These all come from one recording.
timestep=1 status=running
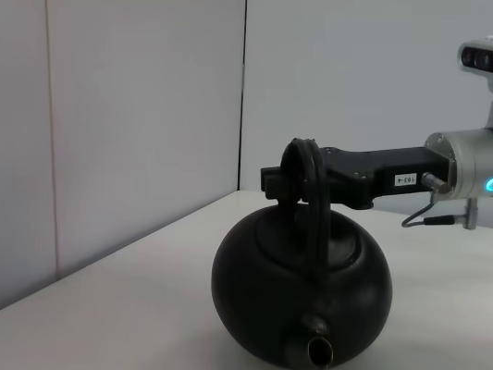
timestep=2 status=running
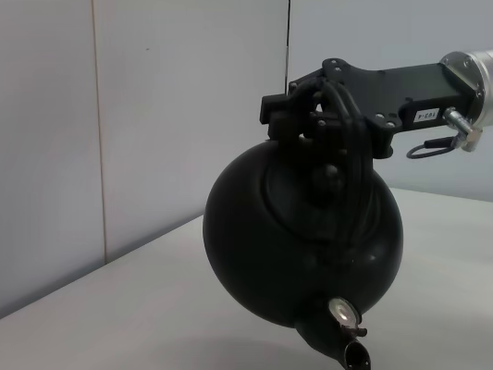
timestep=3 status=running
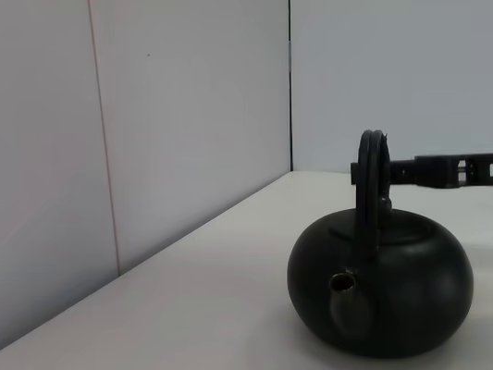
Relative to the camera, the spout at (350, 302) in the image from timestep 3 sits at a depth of 14.8 inches.
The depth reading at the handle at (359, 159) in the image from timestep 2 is 11.8 inches.
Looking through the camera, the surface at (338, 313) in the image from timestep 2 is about 11.7 inches away.
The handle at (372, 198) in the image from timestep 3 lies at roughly 14.9 inches from the camera.
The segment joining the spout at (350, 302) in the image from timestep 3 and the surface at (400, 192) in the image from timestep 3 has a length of 17.2 inches.
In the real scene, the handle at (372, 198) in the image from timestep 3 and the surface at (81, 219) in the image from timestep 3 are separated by 11.3 inches, point to point.
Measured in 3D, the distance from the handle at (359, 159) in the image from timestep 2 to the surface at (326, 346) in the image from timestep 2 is 3.9 inches.
